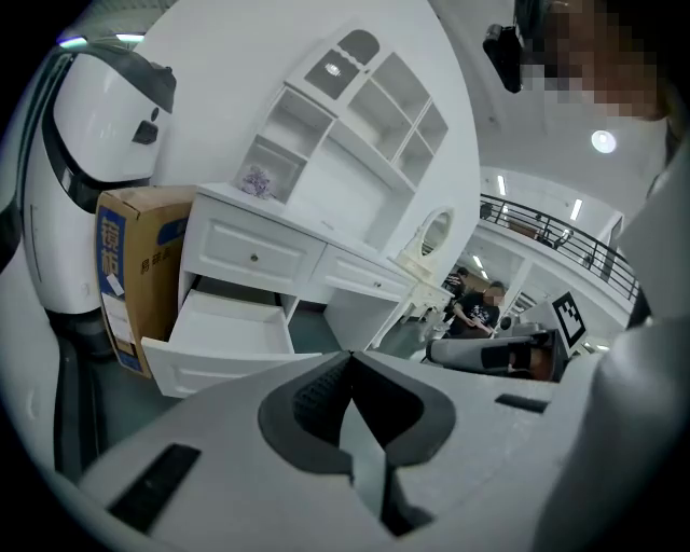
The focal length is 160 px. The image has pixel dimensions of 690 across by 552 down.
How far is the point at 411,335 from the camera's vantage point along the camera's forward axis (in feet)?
6.821

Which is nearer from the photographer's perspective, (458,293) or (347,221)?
(347,221)

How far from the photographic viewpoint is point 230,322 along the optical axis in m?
0.499

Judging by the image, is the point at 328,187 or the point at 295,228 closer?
the point at 295,228

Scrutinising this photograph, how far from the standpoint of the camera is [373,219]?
4.115ft

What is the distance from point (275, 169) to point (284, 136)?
0.199m

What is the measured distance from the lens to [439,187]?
4.698ft

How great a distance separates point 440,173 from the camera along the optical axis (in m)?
1.344

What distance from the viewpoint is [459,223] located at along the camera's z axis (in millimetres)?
1932

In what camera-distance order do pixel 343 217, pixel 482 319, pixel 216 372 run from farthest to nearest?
pixel 482 319, pixel 343 217, pixel 216 372

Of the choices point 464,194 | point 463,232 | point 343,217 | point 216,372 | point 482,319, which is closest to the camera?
point 216,372

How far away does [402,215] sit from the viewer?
107.4 centimetres

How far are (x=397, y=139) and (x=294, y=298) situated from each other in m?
1.093

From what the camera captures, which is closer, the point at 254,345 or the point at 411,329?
the point at 254,345

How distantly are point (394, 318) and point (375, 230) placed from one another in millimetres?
760

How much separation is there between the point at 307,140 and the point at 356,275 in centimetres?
83.1

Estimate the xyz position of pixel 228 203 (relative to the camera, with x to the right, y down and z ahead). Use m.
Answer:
(-0.293, -0.176, 0.328)

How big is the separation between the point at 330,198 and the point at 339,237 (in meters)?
0.503

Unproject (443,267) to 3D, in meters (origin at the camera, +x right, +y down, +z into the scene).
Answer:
(1.452, -0.101, 2.252)

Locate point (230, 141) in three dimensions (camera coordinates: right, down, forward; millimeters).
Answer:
(-549, -623, 533)

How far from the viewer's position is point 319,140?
624mm

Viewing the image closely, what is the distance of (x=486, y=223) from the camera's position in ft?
11.184

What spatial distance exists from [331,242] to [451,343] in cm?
44.6
